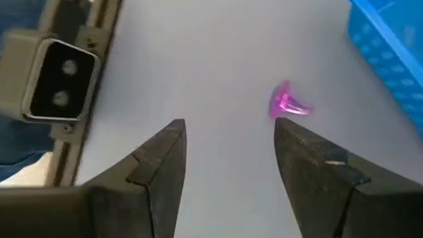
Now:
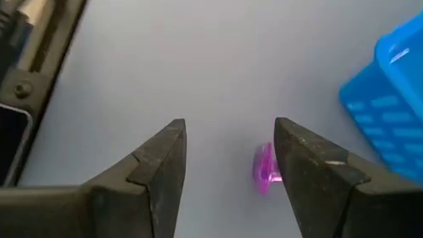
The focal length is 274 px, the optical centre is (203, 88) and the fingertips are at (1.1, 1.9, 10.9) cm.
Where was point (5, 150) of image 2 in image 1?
[83, 80]
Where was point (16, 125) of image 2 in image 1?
[88, 64]
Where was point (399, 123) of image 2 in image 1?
[393, 62]
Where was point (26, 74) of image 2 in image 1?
[92, 29]
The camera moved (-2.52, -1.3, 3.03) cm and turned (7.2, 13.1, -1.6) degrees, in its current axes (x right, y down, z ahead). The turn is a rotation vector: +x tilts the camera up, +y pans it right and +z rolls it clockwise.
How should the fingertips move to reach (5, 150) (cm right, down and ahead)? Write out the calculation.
In image 1: (83, 80)
Lens distortion: small
With the camera's turn undone = (83, 80) rotated by (-7.2, -13.1, 1.6) degrees = (-3, 111)
Disparity in y = 111 - 150 = -39 px
Pixels from centre = 111 - 88 = 23 px
Depth = (focal length × move down - pixels from centre × move ahead) / disparity = (274 × (-1.3) - 23 × 3.03) / (-39) = (-356.2 - 69.69) / (-39) = -425.89 / (-39) = 10.9 cm
Right of the camera = (x - centre x) × depth / focal length = (5 - 203) × 10.9 / 274 = -7.9 cm
Down from the camera = (y - centre y) × depth / focal length = (150 - 88) × 10.9 / 274 = 2.5 cm
Offset = (right, down, depth) - fingertips = (-7.9, 2.5, 10.9) - (1.1, 1.9, 10.9) = (-9.0, 0.6, 0.0) cm
Between the fingers? no
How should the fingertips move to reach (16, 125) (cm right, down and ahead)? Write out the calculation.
In image 1: (88, 64)
Lens distortion: small
With the camera's turn undone = (88, 64) rotated by (-7.2, -13.1, 1.6) degrees = (6, 93)
Disparity in y = 93 - 125 = -32 px
Pixels from centre = 93 - 88 = 5 px
Depth = (focal length × move down - pixels from centre × move ahead) / disparity = (274 × (-1.3) - 5 × 3.03) / (-32) = (-356.2 - 15.15) / (-32) = -371.35 / (-32) = 11.6 cm
Right of the camera = (x - centre x) × depth / focal length = (16 - 203) × 11.6 / 274 = -7.9 cm
Down from the camera = (y - centre y) × depth / focal length = (125 - 88) × 11.6 / 274 = 1.6 cm
Offset = (right, down, depth) - fingertips = (-7.9, 1.6, 11.6) - (1.1, 1.9, 10.9) = (-9.0, -0.3, 0.7) cm
Between the fingers? no
